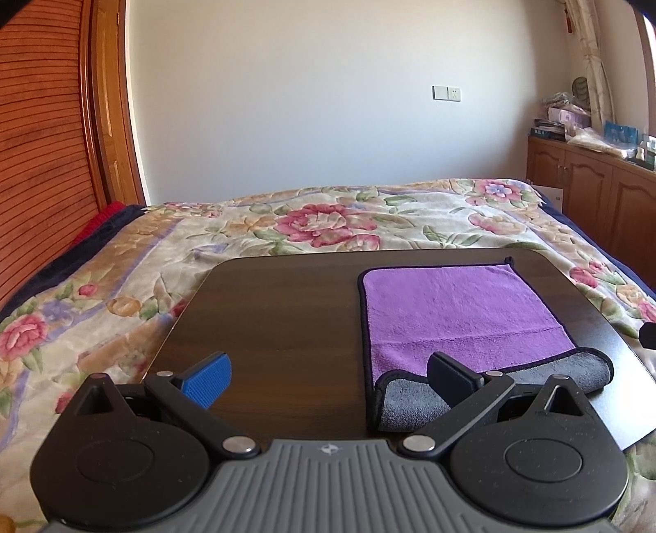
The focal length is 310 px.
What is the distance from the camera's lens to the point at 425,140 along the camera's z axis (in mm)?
1532

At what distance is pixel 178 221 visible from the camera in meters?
0.80

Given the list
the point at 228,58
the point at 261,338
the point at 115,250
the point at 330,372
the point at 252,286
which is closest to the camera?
the point at 330,372

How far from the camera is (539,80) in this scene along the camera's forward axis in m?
1.24

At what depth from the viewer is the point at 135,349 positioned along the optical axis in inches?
14.69

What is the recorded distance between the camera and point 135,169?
1.51 metres

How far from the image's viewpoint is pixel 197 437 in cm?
6.4

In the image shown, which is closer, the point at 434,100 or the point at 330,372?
the point at 330,372

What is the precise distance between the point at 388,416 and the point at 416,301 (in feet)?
0.69

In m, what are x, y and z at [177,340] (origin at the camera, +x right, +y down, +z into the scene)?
(-0.208, 0.076, 0.372)

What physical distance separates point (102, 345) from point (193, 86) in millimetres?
1649

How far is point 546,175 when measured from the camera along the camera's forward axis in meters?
1.37

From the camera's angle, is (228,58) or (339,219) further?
(228,58)

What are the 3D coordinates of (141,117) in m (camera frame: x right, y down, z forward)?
(-1.188, -1.046, 1.418)

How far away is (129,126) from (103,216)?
114.2 centimetres

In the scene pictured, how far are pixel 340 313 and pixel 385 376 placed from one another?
0.16 metres

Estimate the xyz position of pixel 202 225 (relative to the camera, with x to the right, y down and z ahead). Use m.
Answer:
(-0.362, -0.165, 0.793)

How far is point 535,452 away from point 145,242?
2.625 feet

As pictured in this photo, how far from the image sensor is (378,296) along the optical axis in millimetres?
429

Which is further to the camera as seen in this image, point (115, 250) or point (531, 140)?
point (531, 140)

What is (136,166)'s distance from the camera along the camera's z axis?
4.969ft

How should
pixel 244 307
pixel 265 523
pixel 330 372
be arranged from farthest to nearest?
pixel 244 307 > pixel 330 372 > pixel 265 523

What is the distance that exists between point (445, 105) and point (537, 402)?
180.1 centimetres
